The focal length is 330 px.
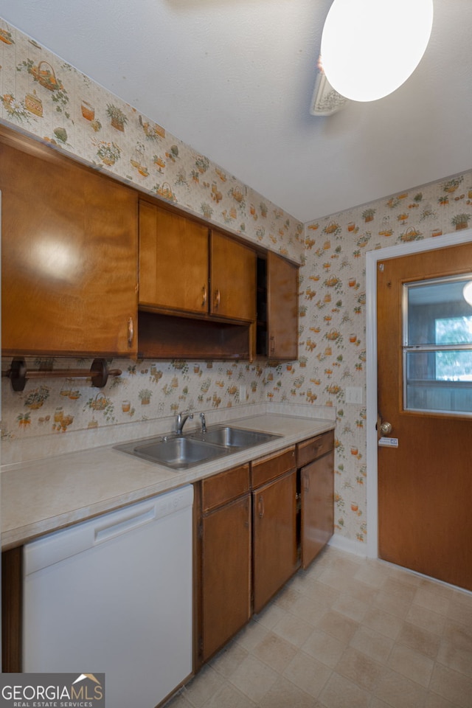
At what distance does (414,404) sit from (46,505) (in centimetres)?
214

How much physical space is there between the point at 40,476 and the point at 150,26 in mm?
1705

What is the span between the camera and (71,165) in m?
1.27

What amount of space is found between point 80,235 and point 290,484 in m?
1.71

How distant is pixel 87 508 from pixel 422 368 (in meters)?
2.09

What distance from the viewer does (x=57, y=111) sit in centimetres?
124

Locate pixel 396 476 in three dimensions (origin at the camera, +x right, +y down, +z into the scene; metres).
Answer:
(1.11, 0.85, 2.25)

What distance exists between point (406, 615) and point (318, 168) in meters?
2.61

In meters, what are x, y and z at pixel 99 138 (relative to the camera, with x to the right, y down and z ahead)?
(-0.57, -0.90, 1.36)

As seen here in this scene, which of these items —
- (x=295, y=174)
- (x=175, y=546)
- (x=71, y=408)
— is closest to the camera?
(x=175, y=546)

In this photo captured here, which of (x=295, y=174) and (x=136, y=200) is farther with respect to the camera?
(x=295, y=174)

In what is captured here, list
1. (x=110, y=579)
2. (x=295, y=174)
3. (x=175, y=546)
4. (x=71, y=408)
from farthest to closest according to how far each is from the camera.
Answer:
(x=295, y=174) → (x=71, y=408) → (x=175, y=546) → (x=110, y=579)

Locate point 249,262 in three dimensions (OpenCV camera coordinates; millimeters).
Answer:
(94, -635, 2248)

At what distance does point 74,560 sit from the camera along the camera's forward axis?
1.00 m

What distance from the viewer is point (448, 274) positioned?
2070 mm

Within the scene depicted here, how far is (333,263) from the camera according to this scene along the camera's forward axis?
260 centimetres

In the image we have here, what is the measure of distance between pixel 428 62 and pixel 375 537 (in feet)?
8.82

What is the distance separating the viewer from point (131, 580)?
1133 millimetres

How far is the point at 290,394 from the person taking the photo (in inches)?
111

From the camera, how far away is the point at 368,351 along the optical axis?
2354 millimetres

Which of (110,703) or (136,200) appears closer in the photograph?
(110,703)

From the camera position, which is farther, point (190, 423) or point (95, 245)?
point (190, 423)

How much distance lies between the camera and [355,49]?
35.2 inches
